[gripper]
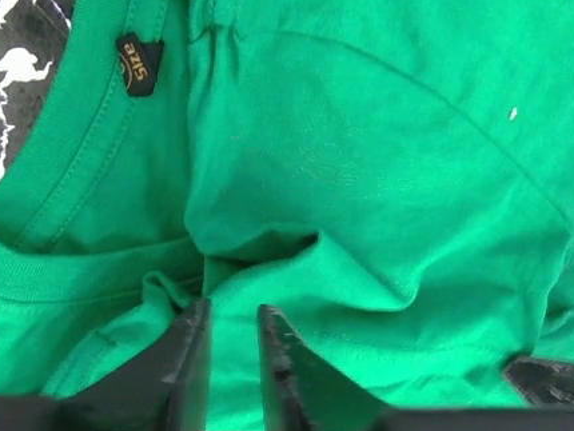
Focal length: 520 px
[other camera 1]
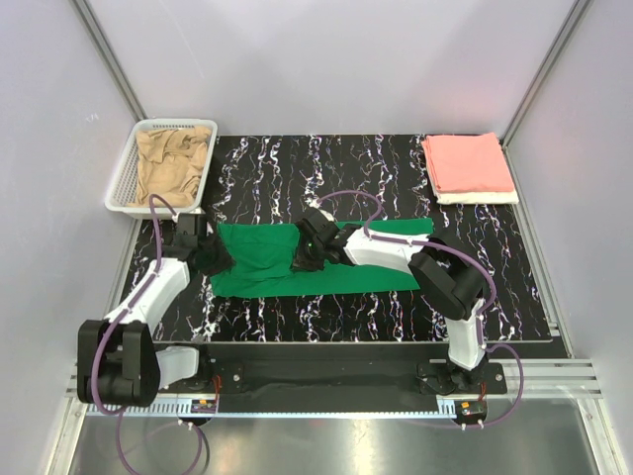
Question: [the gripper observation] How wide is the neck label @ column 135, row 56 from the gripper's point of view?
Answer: 1.1 cm.

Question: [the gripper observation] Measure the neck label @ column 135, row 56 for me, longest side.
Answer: 1.6 cm.

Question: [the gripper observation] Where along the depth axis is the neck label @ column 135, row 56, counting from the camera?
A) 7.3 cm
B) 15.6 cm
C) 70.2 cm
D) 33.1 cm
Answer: B

